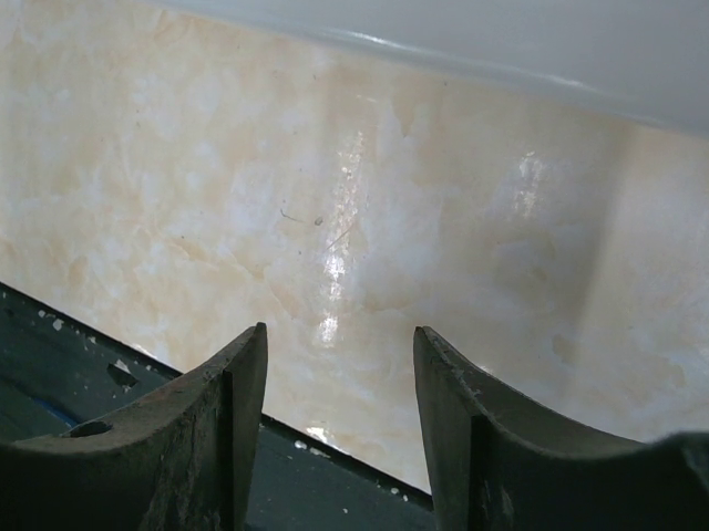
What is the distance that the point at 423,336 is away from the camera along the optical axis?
0.129 metres

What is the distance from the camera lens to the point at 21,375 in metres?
0.318

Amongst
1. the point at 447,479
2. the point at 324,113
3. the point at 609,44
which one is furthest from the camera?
the point at 324,113

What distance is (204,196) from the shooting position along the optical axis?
22.0 centimetres

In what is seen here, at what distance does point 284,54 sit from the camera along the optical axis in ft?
0.619

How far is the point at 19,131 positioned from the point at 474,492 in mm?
329

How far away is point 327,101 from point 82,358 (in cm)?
21.8

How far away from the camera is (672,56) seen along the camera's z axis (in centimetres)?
12.8

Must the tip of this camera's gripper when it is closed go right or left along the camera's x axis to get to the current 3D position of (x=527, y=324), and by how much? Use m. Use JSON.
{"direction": "right", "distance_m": 0.061}

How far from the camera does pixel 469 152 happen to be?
15.8 cm

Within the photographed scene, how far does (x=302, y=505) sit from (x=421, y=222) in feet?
0.451

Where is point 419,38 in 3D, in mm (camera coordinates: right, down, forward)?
(22, -77, 161)

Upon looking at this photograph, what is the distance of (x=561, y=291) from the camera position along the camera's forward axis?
150mm

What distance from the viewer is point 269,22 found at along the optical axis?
190 millimetres

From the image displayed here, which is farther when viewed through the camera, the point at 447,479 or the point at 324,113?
the point at 324,113

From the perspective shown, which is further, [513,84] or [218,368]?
[513,84]

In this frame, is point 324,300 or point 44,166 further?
point 44,166

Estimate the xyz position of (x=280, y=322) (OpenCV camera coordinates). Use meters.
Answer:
(-0.032, 0.025, 0.208)

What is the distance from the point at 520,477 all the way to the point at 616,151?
0.114m

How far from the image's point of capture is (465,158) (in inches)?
6.26

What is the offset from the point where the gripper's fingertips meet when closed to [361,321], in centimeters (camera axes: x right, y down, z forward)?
(0.7, 0.0, 3.8)

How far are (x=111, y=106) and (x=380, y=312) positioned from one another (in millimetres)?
178

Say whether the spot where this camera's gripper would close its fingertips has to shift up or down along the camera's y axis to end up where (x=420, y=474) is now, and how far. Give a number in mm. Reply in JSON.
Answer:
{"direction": "down", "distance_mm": 59}

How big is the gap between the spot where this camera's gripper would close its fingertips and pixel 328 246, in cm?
5.1

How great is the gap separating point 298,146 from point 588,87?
104 mm

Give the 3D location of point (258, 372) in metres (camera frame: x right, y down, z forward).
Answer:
(-0.026, 0.029, 0.130)

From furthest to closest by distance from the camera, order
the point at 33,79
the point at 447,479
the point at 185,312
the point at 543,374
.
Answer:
the point at 33,79
the point at 185,312
the point at 543,374
the point at 447,479
